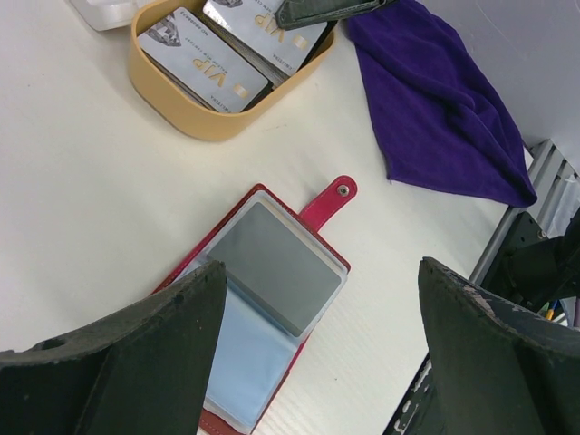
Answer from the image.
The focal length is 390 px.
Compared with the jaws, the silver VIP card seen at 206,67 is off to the left.
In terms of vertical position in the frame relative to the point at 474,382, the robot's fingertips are further up.
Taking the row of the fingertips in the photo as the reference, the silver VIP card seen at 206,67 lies above it.
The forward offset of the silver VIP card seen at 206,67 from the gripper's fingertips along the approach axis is 193 mm.
